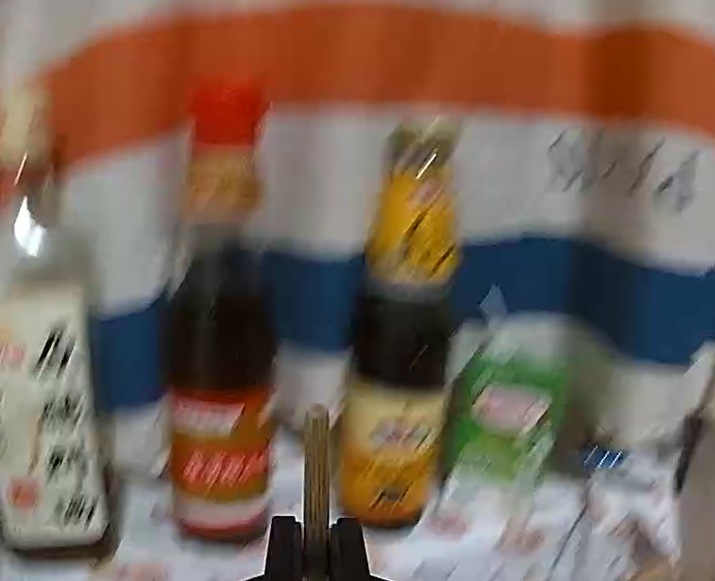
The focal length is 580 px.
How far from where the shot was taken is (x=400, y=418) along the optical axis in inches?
12.39

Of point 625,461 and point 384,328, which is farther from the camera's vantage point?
point 625,461

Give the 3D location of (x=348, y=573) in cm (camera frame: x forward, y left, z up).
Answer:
(9.7, 0.1, -5.1)

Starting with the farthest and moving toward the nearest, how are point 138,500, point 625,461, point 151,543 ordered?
point 625,461
point 138,500
point 151,543

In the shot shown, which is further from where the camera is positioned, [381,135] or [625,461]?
[625,461]

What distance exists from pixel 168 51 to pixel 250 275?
12.2 centimetres

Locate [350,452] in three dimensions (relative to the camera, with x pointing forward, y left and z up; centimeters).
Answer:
(33.0, 0.3, -9.5)

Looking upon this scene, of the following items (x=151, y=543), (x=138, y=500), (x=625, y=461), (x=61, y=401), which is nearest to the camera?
(x=61, y=401)

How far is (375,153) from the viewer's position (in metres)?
0.301

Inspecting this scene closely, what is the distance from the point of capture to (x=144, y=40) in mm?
249

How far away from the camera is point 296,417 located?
0.350 meters

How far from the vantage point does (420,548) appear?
1.093 ft

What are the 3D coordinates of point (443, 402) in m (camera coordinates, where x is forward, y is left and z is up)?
(0.329, -0.050, -0.064)

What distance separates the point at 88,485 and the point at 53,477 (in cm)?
1.9

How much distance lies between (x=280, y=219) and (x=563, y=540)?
0.304 meters

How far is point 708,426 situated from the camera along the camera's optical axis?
405 millimetres

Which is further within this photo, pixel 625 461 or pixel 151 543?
pixel 625 461

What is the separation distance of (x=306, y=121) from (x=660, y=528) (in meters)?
0.405

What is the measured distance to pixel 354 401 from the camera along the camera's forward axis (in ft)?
1.066

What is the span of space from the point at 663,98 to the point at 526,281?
6.19 inches

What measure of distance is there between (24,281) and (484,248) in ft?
0.869

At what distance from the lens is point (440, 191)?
0.981 feet

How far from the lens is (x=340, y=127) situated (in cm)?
29.4
